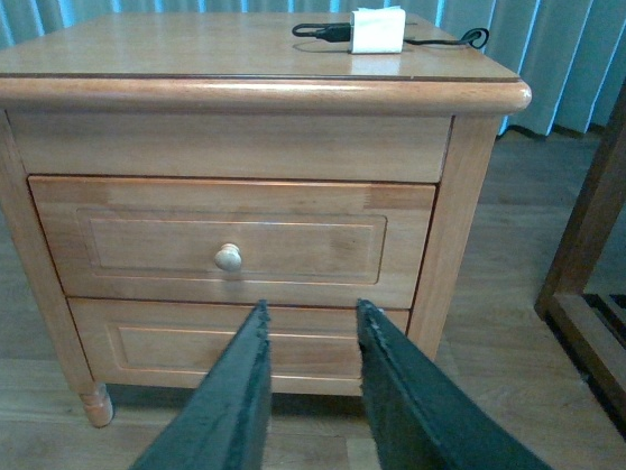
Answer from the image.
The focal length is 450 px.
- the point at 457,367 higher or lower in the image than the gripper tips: lower
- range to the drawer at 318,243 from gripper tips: 32.9 centimetres
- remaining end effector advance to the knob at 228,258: 26.2 centimetres
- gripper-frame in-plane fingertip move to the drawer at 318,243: right: 3.9 centimetres; down: 17.1 centimetres
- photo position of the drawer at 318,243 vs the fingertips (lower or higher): higher
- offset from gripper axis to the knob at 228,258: left: 4.6 centimetres; down: 17.7 centimetres
